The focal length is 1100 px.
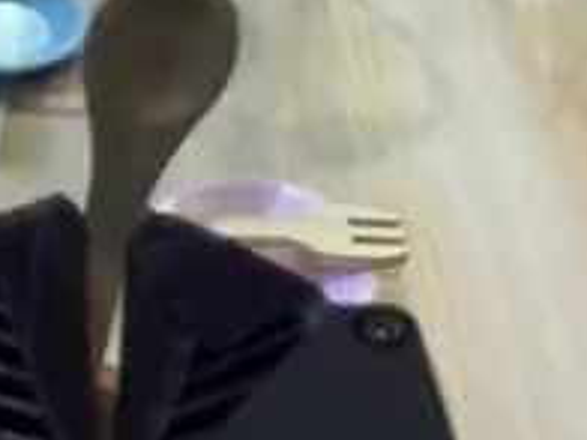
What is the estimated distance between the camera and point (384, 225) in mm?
389

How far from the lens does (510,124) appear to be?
47.5 centimetres

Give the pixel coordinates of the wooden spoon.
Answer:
(145, 103)

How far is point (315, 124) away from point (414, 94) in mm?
51

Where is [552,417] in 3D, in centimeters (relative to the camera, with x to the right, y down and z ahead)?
(7.8, 6.1, 36.0)

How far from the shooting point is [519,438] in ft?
1.154

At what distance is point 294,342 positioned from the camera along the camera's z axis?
145 mm

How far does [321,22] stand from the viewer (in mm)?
510

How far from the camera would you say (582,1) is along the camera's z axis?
1.838ft

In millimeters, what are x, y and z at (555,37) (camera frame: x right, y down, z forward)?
(118, -85, 532)

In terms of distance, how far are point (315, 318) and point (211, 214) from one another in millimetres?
243

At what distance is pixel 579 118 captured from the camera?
0.485m

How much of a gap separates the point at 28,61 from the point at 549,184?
21.1cm

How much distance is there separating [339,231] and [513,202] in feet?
0.293

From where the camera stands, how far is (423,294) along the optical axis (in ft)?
1.278
